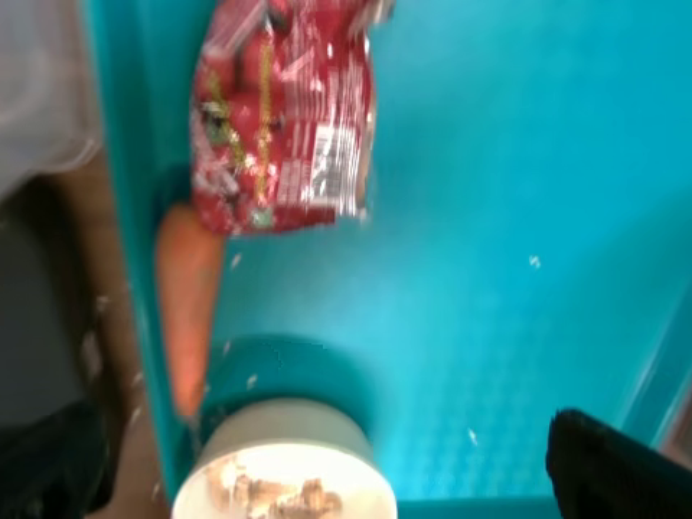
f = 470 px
**Question:** depth of the carrot at (191, 245)
(Unit: centimeters)
**Answer:** 19.7

**Question:** Width of the carrot at (191, 245) please. (Unit: centimeters)
**Answer:** 2.4

**Question:** Let me check the distance from the carrot at (191, 245) to the teal tray at (524, 294). (Unit: centimeters)
**Answer:** 17.0

**Question:** Tell me the distance from the viewpoint to the teal tray at (524, 294). (Unit: centimeters)
**Answer:** 24.7

